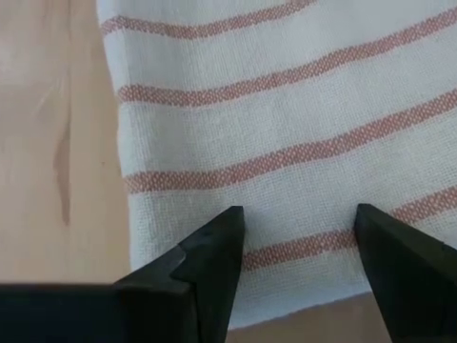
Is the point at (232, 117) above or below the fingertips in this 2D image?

above

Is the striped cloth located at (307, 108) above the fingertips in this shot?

yes

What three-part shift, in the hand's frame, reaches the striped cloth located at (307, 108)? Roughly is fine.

0.00 m to the right / 0.04 m up / 0.03 m forward

